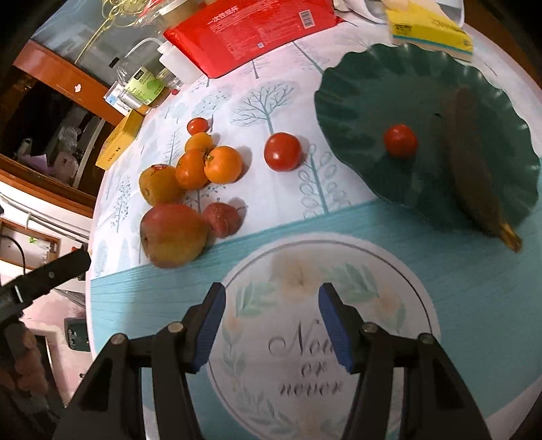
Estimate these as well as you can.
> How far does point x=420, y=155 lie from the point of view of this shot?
128 millimeters.
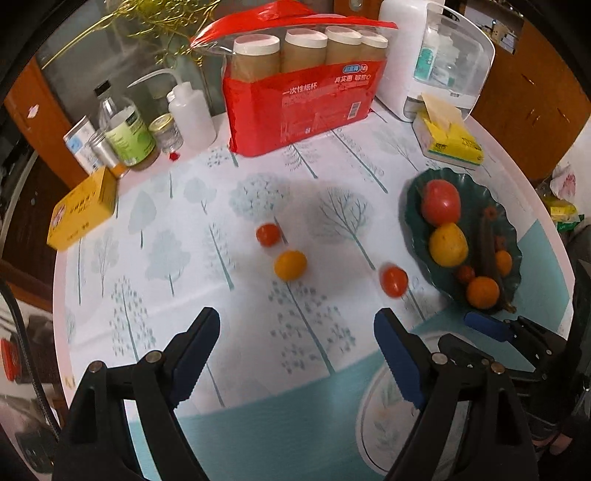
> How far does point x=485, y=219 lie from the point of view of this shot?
254 millimeters.
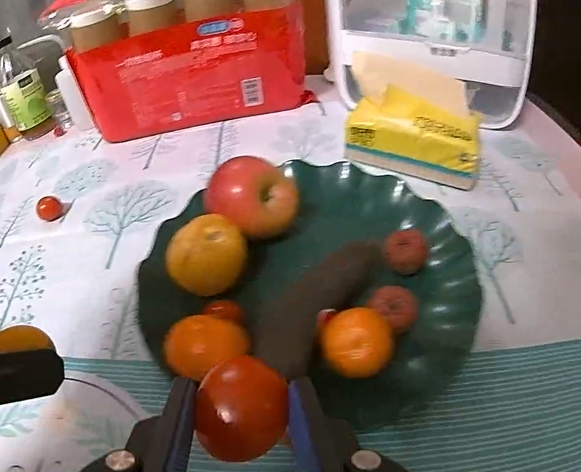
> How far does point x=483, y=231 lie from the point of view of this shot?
310 millimeters.
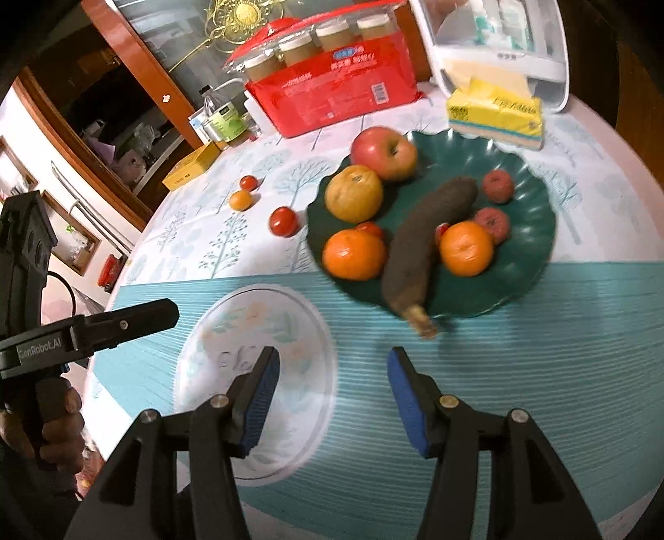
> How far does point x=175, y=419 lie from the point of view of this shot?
62 millimeters.
